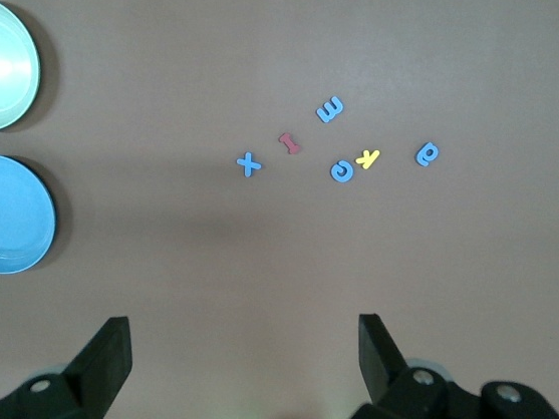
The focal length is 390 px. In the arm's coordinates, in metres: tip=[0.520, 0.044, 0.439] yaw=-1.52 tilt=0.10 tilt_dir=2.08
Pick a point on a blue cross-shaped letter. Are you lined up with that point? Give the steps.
Blue cross-shaped letter: pixel (250, 165)
Spot straight below the gripper: (287, 172)
Offset right in the picture ≈ -0.058 m
Offset up in the picture ≈ 0.011 m
Picture right, in the arm's axes = (cos(yaw), sin(yaw)) = (cos(-1.52), sin(-1.52)) = (0.051, -0.999)
Picture up, in the arm's axes = (-sin(yaw), cos(yaw)) = (0.999, 0.051)
Move = offset right × picture right + offset up × picture up = -0.058 × (0.051, -0.999) + 0.011 × (0.999, 0.051) = (0.008, 0.059) m
New position = tip + move = (0.520, 0.044) + (0.008, 0.059) = (0.528, 0.103) m
Length of the move = √(0.008² + 0.059²) = 0.060 m
Lined up (within 0.02 m)? 0.060 ≥ 0.02, so no
